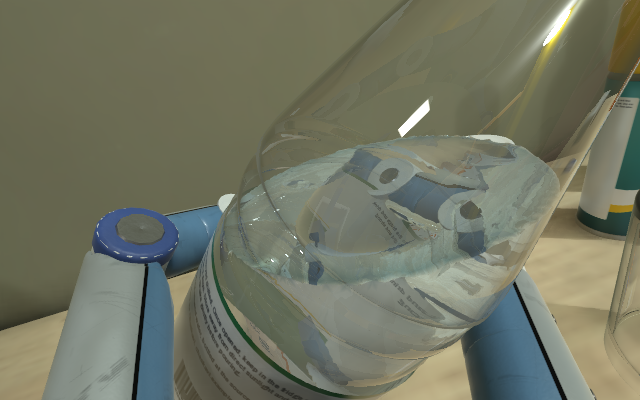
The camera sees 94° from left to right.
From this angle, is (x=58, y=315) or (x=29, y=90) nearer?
(x=29, y=90)

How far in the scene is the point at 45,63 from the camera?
0.219 meters

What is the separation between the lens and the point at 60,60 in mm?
220

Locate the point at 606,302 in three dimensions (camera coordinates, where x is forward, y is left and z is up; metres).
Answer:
(0.189, -0.181, -0.065)

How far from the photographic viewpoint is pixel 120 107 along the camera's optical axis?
24.0 centimetres

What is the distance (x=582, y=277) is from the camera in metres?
0.209

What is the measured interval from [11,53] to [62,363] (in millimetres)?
274

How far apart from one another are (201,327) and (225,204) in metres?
0.044

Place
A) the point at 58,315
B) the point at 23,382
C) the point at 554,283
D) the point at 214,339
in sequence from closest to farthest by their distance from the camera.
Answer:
the point at 214,339, the point at 554,283, the point at 23,382, the point at 58,315

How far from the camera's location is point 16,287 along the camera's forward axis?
0.283 meters

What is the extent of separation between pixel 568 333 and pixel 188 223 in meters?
0.219

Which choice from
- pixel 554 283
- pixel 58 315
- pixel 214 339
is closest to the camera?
pixel 214 339

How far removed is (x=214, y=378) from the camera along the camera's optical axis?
0.064m

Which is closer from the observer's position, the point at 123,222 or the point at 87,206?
the point at 123,222

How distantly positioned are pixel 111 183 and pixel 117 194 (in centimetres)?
1.1

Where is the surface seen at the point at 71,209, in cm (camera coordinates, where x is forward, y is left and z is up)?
(26.5, 22.0, -0.8)

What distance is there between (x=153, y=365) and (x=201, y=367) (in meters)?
0.016

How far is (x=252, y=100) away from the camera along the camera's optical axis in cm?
26.0

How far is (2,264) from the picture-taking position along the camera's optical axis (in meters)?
0.271

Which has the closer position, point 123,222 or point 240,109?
point 123,222

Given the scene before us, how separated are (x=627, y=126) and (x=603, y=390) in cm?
16.4

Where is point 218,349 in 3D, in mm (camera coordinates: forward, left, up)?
(60, 21, -30)

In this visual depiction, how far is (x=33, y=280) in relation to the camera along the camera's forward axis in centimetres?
28.4
